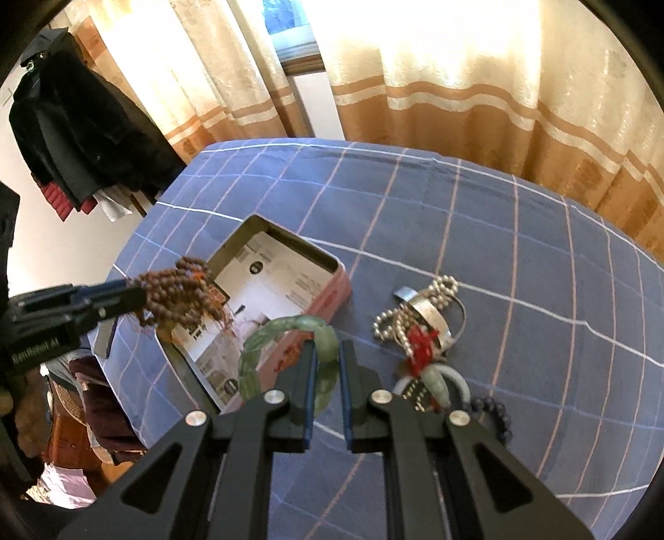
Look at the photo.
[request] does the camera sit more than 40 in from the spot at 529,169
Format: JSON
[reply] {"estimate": false}
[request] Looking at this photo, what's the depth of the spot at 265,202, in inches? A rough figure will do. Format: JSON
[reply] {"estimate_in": 15}
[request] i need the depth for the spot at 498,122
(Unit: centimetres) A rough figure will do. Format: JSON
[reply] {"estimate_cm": 45}
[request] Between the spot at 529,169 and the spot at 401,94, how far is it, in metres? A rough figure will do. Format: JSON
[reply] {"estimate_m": 0.41}
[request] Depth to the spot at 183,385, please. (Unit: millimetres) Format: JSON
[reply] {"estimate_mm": 215}
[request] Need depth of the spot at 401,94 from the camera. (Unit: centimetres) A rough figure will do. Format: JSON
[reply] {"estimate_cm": 46}
